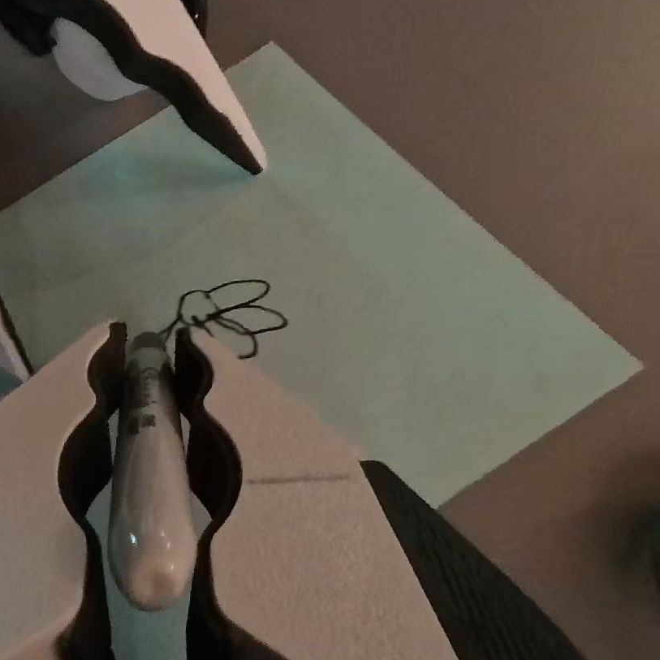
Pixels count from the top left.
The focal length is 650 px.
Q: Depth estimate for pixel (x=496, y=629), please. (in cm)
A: I'd say 7.6 centimeters.
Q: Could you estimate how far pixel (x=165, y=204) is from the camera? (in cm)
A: 20.7 centimeters from the camera.
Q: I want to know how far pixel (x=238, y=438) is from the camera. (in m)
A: The camera is 0.098 meters from pixel (x=238, y=438).
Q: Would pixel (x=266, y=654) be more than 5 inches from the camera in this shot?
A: nope
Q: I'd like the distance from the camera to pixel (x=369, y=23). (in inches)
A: I'd estimate 9.6 inches.
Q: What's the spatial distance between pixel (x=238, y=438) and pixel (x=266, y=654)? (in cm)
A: About 3.7 centimeters, straight-line.
